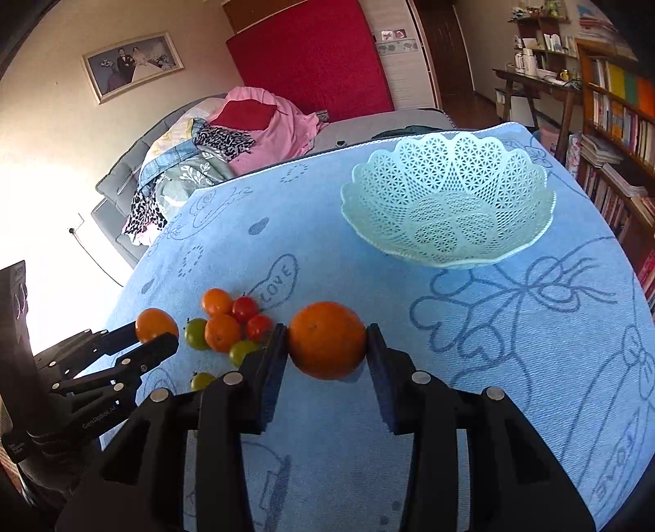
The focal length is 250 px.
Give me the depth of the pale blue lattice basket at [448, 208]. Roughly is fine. about 26 cm
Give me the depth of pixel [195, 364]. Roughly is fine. about 23 cm
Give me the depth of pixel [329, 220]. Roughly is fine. about 32 cm
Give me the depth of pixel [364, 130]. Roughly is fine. about 162 cm
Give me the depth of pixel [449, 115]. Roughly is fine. about 261 cm
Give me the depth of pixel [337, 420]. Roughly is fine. about 16 cm
